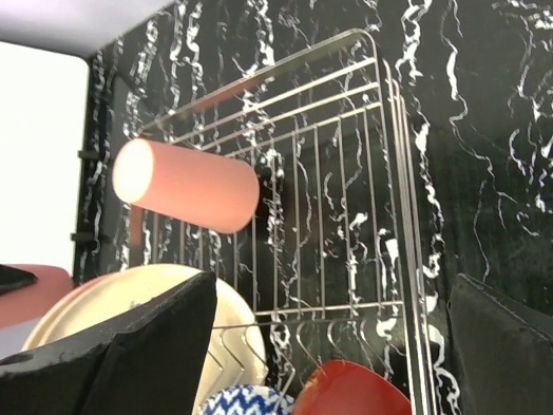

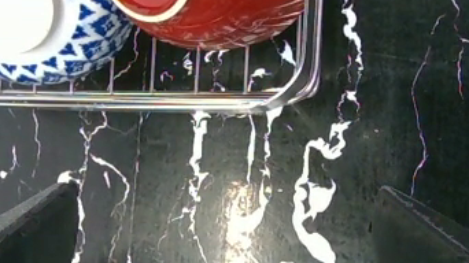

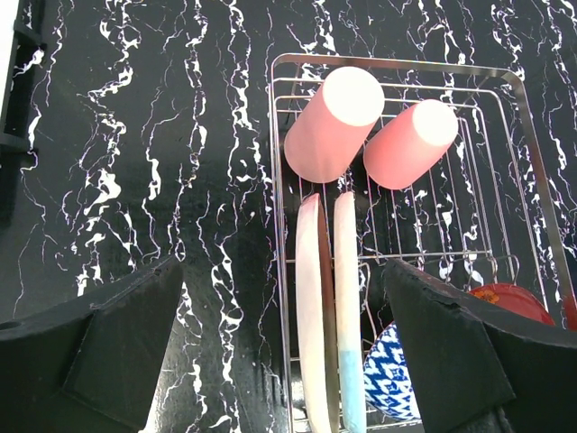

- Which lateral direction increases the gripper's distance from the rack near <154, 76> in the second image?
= right
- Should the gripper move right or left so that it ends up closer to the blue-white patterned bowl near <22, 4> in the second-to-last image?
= left
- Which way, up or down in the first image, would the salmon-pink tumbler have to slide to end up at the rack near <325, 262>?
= down
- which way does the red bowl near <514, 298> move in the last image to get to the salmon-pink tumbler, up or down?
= up
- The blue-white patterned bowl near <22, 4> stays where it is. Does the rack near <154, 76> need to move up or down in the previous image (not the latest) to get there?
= up
